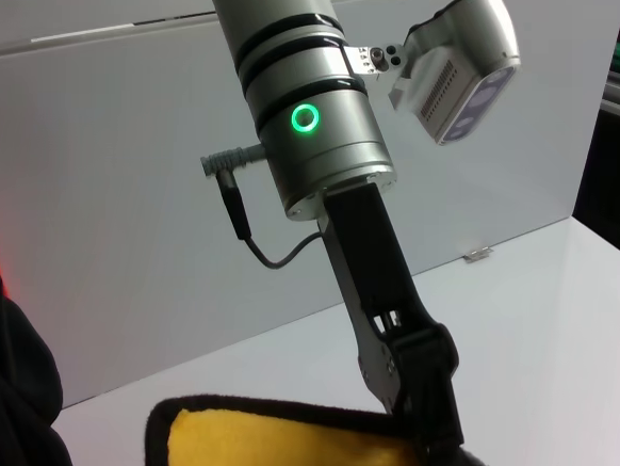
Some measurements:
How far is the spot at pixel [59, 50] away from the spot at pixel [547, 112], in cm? Somewhere around 60.9 centimetres.
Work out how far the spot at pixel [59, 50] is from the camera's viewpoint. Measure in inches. 22.0 inches.
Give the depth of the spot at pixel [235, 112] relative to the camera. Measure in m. I'd say 0.663 metres.
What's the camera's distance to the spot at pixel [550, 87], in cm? Looks like 83.9 centimetres.
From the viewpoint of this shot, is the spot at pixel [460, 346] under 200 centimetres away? yes
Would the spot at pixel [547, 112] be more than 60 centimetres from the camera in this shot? yes
